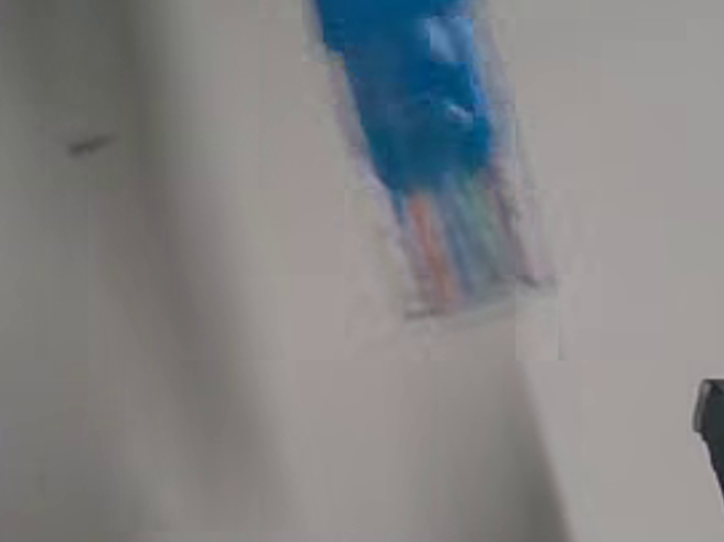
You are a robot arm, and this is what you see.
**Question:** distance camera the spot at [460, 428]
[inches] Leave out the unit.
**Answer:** 5.6

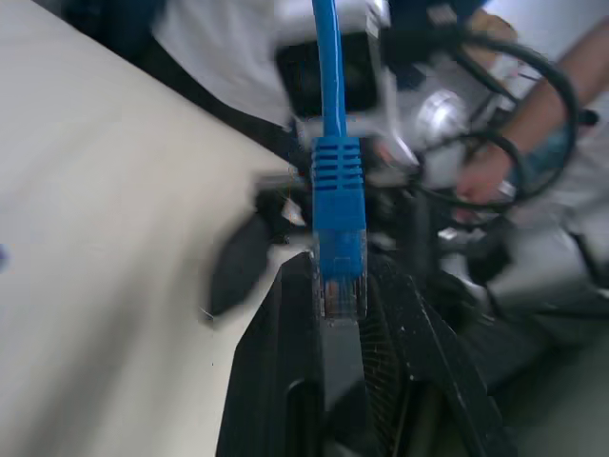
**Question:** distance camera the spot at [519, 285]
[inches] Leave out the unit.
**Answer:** 11.4

